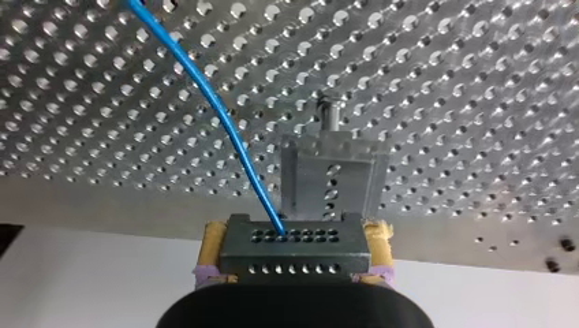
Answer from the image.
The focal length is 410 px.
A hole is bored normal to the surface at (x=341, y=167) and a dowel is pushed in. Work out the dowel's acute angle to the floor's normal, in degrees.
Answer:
3 degrees.
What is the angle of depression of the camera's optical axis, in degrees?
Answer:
50 degrees.
